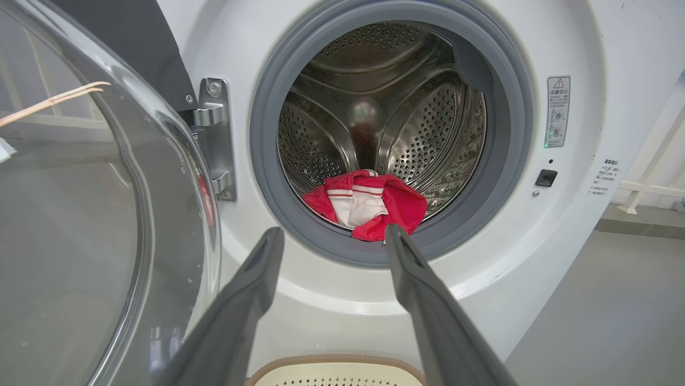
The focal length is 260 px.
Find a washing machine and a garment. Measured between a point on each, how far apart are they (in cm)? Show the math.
Washing machine: at (488, 98), depth ~ 29.9 cm
Garment: at (365, 200), depth ~ 42.7 cm
Difference across the image ~ 18.3 cm
Depth difference = 42.7 - 29.9 = 12.8 cm
Straight-line distance = sqrt(difference across the image**2 + depth difference**2) = sqrt(18.3**2 + 12.8**2) = 22.3 cm
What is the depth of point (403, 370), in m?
0.38
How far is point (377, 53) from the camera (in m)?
0.48
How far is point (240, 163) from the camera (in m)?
0.28
